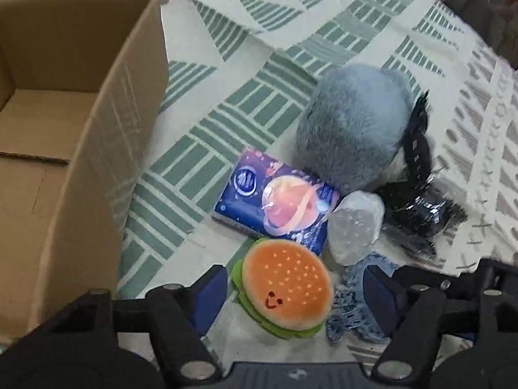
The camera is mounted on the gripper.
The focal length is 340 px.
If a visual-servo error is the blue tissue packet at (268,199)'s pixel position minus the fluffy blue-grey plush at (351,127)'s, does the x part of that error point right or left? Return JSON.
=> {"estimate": "left"}
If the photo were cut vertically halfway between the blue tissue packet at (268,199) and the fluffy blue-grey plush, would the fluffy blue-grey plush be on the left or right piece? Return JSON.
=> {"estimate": "right"}
